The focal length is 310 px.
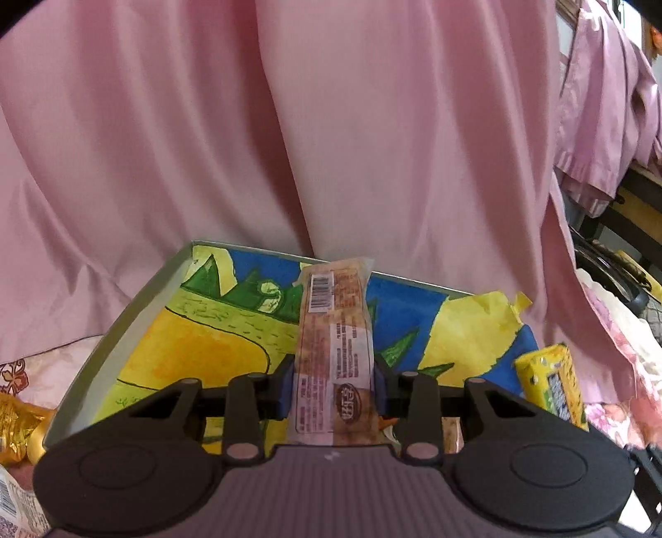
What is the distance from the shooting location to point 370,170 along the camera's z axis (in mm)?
257

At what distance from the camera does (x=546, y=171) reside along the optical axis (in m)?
0.237

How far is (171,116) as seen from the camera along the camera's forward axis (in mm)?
215

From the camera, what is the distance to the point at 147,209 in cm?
24.9

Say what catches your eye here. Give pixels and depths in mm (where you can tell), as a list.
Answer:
- shallow grey-rimmed tray (120,326): 201 mm
- long clear-wrapped brownish snack bar (334,331)
- gold foil packet (18,431)

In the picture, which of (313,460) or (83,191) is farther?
(83,191)

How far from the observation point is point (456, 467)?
0.051 meters

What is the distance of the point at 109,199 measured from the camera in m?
0.219

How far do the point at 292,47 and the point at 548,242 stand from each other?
31.3cm

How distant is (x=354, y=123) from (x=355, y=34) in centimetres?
8.0

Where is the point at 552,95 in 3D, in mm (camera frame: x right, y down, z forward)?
(207, -182, 190)

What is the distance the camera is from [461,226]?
0.292 m

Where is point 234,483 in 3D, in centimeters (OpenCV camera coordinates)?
(-1.9, 3.8, 4.9)

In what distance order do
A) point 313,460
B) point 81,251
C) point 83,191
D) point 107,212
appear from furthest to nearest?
1. point 81,251
2. point 107,212
3. point 83,191
4. point 313,460

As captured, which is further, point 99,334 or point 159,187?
point 159,187

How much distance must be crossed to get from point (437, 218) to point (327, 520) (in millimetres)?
294

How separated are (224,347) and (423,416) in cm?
20.2

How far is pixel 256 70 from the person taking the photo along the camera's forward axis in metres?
0.219
